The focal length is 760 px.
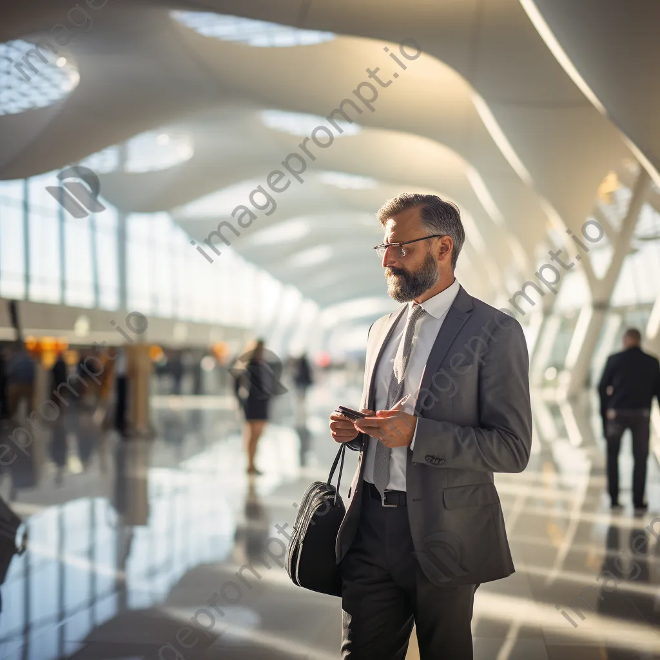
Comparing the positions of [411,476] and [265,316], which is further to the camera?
[265,316]

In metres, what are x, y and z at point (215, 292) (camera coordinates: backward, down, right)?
(-58.03, -2.88, -8.75)

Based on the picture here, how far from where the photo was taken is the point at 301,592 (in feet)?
18.1

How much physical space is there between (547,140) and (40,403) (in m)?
15.7

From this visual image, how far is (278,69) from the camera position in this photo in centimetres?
2355

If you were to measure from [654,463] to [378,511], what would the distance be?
11374 mm

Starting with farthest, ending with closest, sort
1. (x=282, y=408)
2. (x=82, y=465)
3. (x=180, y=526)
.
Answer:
(x=282, y=408) > (x=82, y=465) > (x=180, y=526)

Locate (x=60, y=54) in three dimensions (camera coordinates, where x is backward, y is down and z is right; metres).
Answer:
(-21.33, -7.74, -7.58)

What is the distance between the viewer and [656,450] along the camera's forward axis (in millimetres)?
14141

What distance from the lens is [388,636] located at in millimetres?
2605

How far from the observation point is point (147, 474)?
11016 millimetres

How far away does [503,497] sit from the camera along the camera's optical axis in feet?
30.9

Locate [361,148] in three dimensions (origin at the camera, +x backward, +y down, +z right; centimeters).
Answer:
(-3381, -808, 139)

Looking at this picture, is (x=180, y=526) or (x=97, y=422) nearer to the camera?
(x=180, y=526)

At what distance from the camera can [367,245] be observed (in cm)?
7088

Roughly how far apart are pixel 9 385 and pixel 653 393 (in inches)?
659

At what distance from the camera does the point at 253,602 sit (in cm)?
521

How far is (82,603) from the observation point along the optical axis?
16.8ft

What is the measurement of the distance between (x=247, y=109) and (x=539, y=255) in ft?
54.3

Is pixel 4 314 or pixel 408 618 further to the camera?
pixel 4 314

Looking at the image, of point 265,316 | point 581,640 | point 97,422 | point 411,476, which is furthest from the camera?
point 265,316

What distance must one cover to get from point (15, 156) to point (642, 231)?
82.7ft

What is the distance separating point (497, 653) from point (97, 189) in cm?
1154
